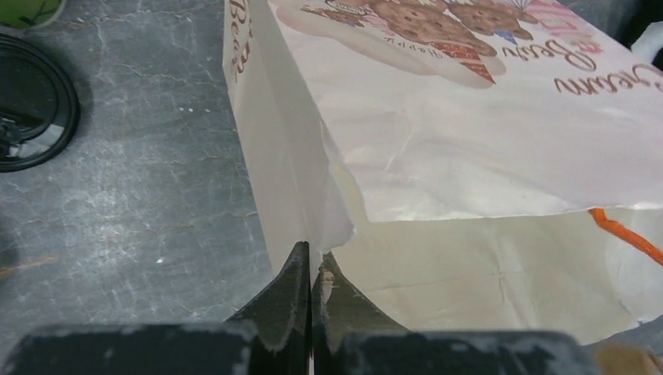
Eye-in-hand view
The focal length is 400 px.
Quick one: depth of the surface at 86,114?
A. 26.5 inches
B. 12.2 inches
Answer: B
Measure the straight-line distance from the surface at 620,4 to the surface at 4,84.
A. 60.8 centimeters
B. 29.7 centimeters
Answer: A
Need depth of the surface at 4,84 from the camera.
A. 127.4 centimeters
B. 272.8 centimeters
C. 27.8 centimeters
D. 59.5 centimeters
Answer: C
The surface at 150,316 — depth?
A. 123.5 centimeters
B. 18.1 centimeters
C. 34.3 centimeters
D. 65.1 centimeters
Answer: C
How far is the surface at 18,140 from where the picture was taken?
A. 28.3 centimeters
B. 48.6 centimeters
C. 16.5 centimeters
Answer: A
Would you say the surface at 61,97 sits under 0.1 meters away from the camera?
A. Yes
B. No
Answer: B
